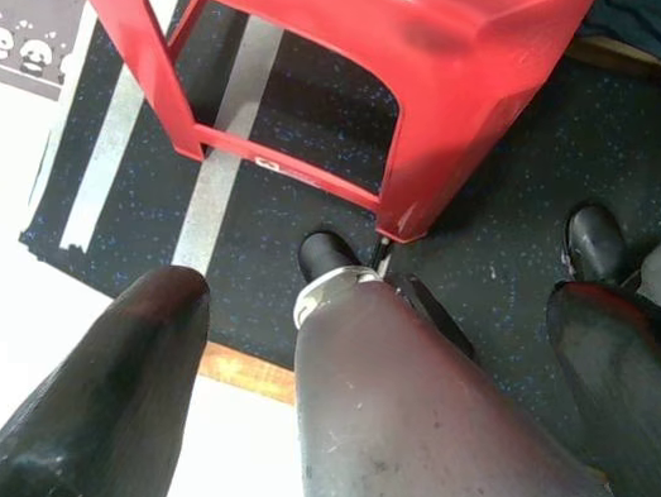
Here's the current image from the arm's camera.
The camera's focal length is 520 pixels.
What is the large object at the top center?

A red plastic stool

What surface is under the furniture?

Black speckled mat with grey stripes

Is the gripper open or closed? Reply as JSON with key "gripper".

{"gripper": "open"}

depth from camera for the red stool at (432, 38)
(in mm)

about 211 millimeters

